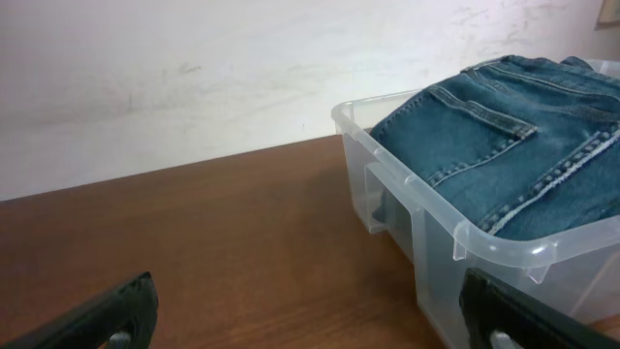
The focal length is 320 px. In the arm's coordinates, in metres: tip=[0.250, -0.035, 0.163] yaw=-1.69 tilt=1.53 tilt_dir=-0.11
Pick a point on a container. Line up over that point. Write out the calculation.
Container: at (572, 279)
Where the gripper would land: below the picture
Error right in the picture: about 0.152 m
Error up in the picture: about 0.071 m
Picture right, in the arm's axes = (cos(yaw), sin(yaw)) = (cos(-1.69), sin(-1.69)) = (-0.119, -0.993)
Picture up, in the arm's axes = (-sin(yaw), cos(yaw)) = (0.993, -0.119)
Move = error right * picture right + error up * picture up = 0.152 * (-0.119, -0.993) + 0.071 * (0.993, -0.119) = (0.052, -0.159) m
New position = tip + move = (0.250, -0.035) + (0.052, -0.159) = (0.302, -0.194) m
Distance to move = sqrt(0.052^2 + (-0.159)^2) = 0.167 m
Lined up already (within 0.02 m)? 0.167 >= 0.02, so no
